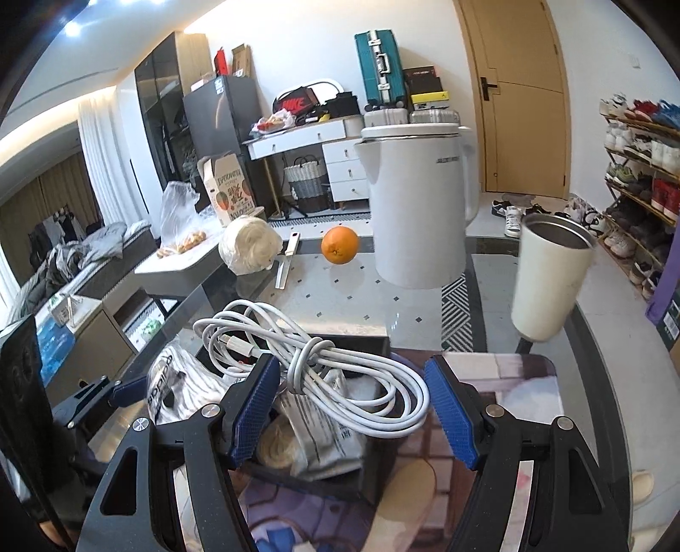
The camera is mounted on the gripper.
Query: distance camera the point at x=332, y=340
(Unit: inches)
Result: approximately 8 inches
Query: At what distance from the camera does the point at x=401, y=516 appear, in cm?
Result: approximately 14 centimeters
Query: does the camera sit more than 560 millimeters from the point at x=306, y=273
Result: no
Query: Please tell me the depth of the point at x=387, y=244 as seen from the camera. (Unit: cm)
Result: approximately 36 centimeters
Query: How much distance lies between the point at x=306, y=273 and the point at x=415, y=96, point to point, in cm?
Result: approximately 168 centimeters
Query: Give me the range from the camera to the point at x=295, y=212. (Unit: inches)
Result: approximately 86 inches
